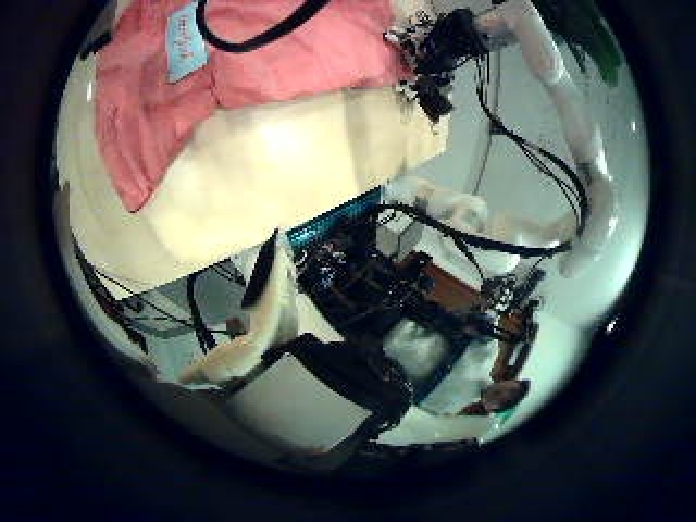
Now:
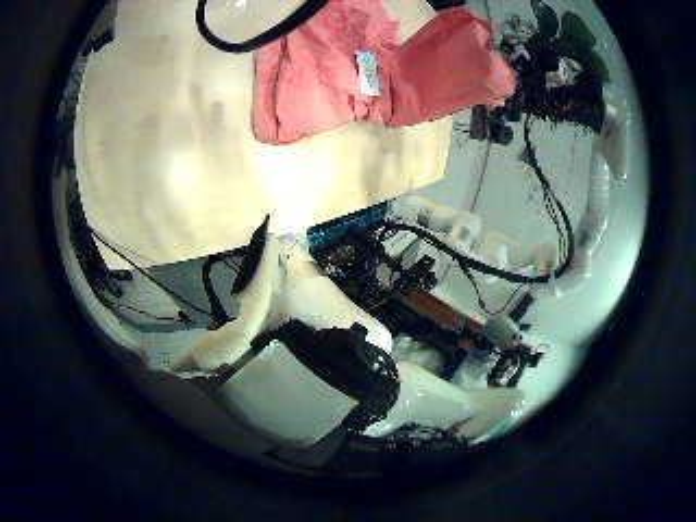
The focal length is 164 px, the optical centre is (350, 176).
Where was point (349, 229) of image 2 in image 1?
[337, 221]
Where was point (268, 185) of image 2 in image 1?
[222, 199]
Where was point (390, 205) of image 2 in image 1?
[384, 189]
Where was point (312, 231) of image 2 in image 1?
[295, 229]
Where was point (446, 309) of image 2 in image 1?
[454, 283]
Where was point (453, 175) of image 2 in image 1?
[456, 144]
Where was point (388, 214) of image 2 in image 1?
[382, 199]
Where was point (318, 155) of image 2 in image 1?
[274, 152]
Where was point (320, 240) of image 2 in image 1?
[305, 238]
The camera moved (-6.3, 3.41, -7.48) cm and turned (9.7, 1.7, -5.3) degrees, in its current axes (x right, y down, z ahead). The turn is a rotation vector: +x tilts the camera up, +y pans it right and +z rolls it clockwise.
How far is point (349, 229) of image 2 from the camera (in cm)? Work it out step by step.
Match in image 1: (337, 221)
Lens distortion: small
Without the rotation = (337, 221) rotated by (-9.7, -1.7, 5.3) degrees = (325, 251)
Parallax in x = 325 − 349 = -24 px
Pixels from centre = 325 − 350 = -25 px
Depth = (focal length × move right − pixels from centre × move ahead) / parallax = (164 × (-6.3) − (-25) × (-7.48)) / (-24) = (-1033.2 − 187) / (-24) = -1220.2 / (-24) = 50.8 cm
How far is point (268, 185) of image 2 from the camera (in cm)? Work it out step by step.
Match in image 1: (222, 199)
Lens distortion: too large to triangulate
Estimated depth ≈ 27.3 cm
